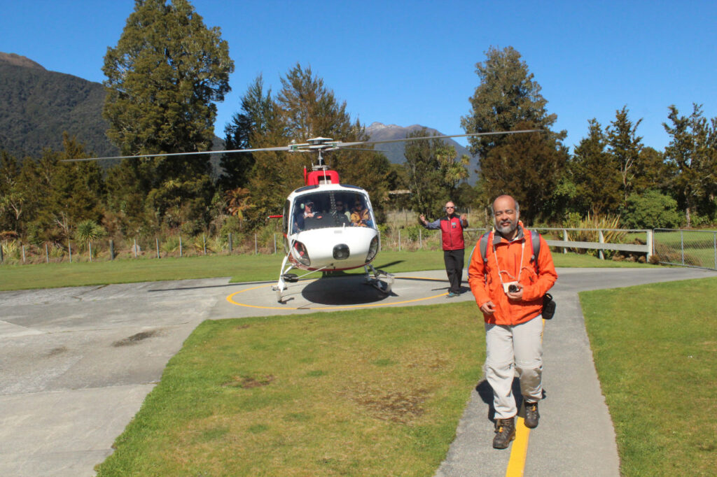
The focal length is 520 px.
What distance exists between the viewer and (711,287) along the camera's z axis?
11.0 meters

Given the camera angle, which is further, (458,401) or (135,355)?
(135,355)

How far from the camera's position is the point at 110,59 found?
40031 millimetres

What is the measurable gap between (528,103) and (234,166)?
2818cm

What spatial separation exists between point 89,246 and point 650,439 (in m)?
33.1

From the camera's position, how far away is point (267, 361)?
6770 millimetres

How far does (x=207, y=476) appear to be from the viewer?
3.78 meters

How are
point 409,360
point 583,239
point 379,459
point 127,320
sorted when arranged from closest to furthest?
point 379,459 → point 409,360 → point 127,320 → point 583,239

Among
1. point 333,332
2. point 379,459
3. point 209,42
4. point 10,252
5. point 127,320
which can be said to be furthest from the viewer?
point 209,42

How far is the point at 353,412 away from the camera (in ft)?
16.0

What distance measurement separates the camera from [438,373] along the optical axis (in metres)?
5.91

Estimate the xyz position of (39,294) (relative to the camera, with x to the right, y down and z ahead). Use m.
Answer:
(-8.75, 1.55, 14.39)

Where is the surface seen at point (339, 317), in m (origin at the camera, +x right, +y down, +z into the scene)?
(-0.34, 1.40, 9.35)

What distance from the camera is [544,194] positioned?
119 ft

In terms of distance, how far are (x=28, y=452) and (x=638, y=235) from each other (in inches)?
1119

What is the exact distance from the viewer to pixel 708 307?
8.86 meters

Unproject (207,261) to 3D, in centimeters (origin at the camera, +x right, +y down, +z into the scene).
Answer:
(-766, 119, 2664)

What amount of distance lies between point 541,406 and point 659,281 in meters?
9.09

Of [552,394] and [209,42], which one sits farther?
[209,42]

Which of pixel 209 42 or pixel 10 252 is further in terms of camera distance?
pixel 209 42

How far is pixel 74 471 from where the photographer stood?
13.0ft

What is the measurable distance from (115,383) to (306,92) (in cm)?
3154

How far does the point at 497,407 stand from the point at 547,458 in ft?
1.76
